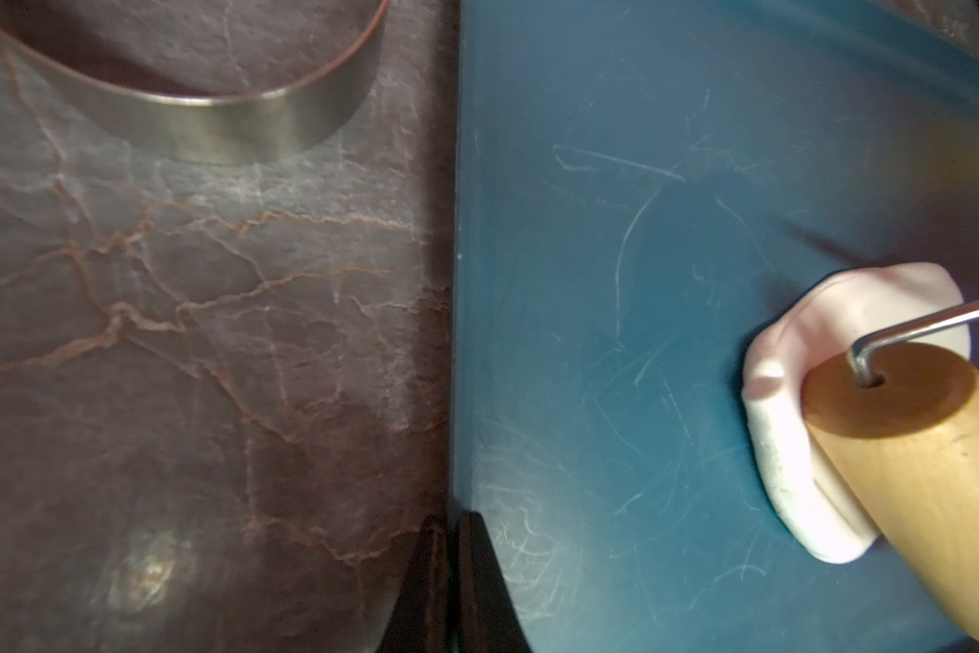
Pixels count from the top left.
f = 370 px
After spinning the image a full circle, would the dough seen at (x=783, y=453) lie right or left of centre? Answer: right
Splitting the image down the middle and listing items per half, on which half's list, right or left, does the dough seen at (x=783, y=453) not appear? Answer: left
